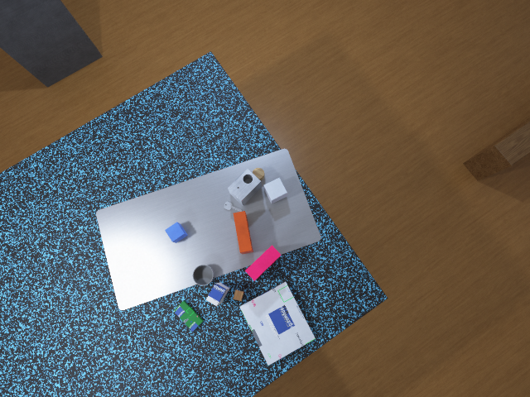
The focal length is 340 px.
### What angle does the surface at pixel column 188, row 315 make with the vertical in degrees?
90°

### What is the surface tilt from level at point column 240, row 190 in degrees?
1°

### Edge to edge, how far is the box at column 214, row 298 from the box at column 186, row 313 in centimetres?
6.3 cm

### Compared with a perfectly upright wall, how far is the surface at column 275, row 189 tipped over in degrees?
90°

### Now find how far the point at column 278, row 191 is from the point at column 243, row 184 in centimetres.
10.5 cm

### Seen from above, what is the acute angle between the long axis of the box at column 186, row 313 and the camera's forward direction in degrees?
44°

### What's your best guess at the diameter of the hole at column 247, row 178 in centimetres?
2.8 cm

